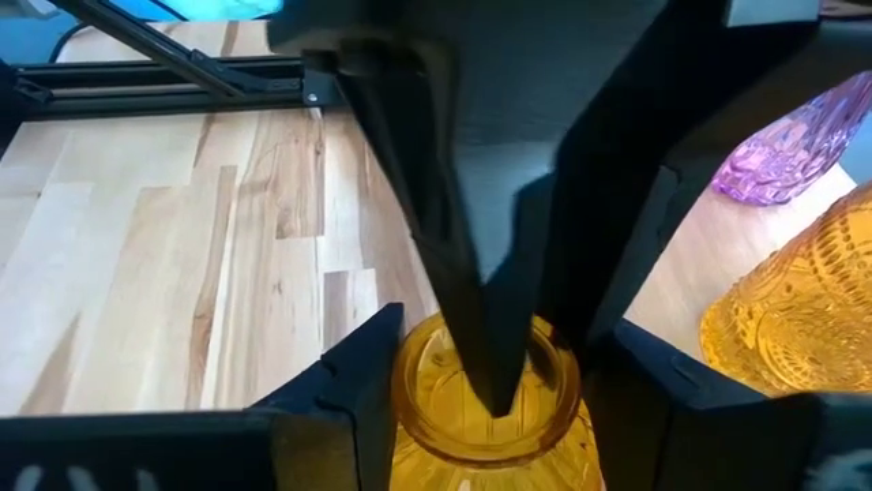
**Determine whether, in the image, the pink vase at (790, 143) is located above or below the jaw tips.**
above

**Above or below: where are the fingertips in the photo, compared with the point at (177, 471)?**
above

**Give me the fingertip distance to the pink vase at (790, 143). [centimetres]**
21.5 centimetres

